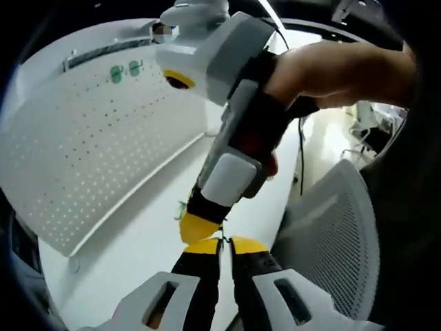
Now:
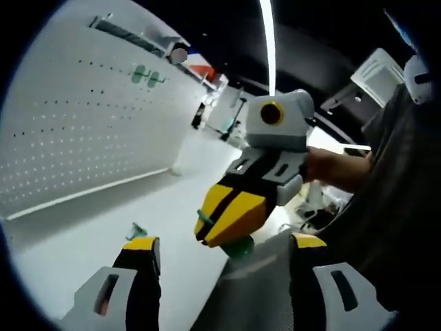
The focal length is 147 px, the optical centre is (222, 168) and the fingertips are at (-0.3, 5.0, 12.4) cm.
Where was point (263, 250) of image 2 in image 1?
[320, 190]
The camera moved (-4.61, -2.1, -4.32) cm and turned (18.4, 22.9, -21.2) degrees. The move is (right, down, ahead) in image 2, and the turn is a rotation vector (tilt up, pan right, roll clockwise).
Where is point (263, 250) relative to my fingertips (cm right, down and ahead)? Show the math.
Match in image 1: (320, 190)
Lens distortion: too large to triangulate
Estimated depth ≈ 28.7 cm
Right of the camera ≈ 9.3 cm
Down from the camera ≈ 18.6 cm
Offset = (right, down, depth) - fingertips = (9.3, 18.6, 28.7) - (-0.3, 5.0, 12.4) = (9.6, 13.6, 16.3) cm
Would closing now pinch that exact spot? no
